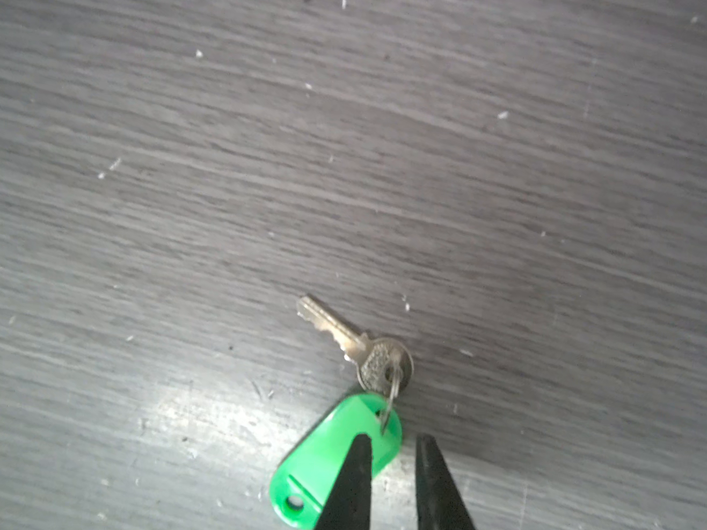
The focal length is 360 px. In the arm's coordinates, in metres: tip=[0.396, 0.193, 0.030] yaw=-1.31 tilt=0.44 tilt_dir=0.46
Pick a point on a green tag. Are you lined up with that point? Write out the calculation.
Green tag: pixel (307, 470)
Going straight down, the gripper lands at: (394, 426)
Gap right in the image ≈ -0.026 m
Gap up in the image ≈ -0.014 m
Image right, in the arm's axes = (cos(yaw), sin(yaw)) = (cos(-1.31), sin(-1.31)) = (0.258, -0.966)
Image up, in the arm's axes = (-sin(yaw), cos(yaw)) = (0.966, 0.258)
Move = gap right × image right + gap up × image up = -0.026 × (0.258, -0.966) + (-0.014) × (0.966, 0.258) = (-0.020, 0.022) m
Goal = tip + move = (0.396, 0.193) + (-0.020, 0.022) = (0.376, 0.215) m
Distance to move = √((-0.020)² + 0.022²) = 0.030 m
Lined up (within 0.02 m)? 0.030 ≥ 0.02, so no
